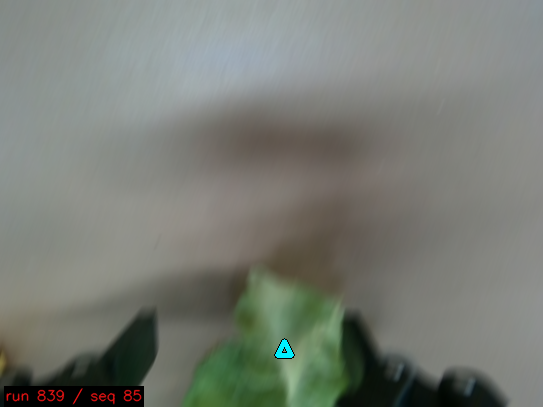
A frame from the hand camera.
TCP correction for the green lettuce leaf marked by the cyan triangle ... right: 16 millimetres and down: 6 millimetres
